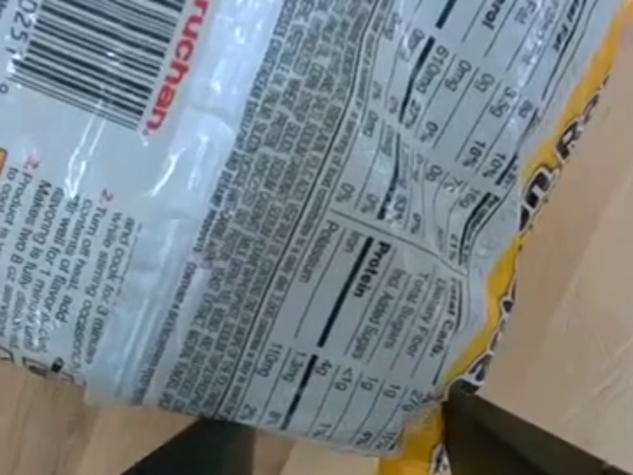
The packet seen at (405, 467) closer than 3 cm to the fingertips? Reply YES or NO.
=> YES
